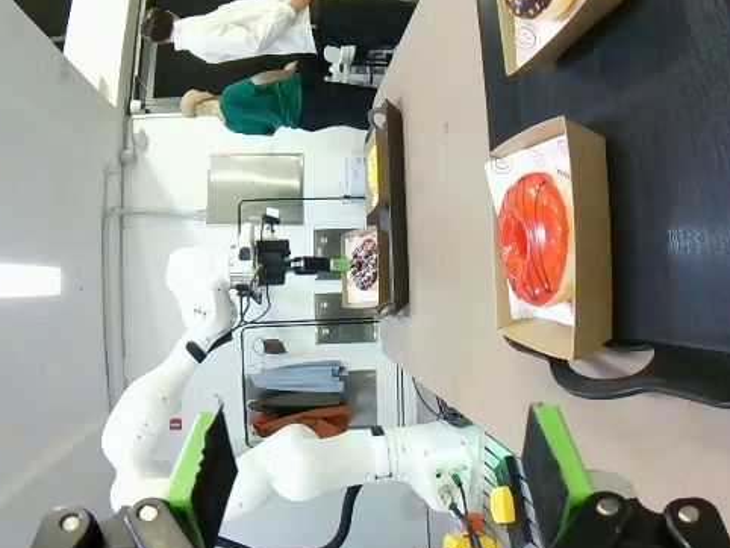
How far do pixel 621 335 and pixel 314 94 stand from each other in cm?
285.7

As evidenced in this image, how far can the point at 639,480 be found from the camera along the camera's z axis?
0.927ft

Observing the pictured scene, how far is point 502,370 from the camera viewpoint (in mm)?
505

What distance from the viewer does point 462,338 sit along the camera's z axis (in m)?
0.626

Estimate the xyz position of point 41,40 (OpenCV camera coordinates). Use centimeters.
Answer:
(-192.5, -138.0, 266.6)

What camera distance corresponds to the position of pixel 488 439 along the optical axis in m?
0.920

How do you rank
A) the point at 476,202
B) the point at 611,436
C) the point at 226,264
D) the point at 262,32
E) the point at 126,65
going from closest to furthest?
the point at 611,436 < the point at 476,202 < the point at 226,264 < the point at 262,32 < the point at 126,65

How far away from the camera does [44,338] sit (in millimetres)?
2793

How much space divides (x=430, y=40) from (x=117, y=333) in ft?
12.578

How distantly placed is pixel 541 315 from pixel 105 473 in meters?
3.891

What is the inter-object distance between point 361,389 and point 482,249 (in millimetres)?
3808

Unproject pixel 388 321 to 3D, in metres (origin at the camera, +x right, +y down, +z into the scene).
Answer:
(0.047, 0.095, 1.090)

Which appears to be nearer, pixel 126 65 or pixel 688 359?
pixel 688 359

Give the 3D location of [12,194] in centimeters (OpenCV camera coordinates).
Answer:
(-186.3, -41.4, 247.8)

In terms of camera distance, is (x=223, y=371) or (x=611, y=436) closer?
(x=611, y=436)

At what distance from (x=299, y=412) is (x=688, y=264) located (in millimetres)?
4016

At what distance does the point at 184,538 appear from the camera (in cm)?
8.5

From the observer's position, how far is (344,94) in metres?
2.978

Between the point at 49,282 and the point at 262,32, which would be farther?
the point at 49,282

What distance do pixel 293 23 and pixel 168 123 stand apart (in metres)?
2.361

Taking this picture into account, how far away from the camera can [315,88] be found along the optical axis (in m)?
2.935

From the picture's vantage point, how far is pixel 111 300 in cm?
385.2

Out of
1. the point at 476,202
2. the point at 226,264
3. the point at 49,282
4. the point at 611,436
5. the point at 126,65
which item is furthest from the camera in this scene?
the point at 126,65
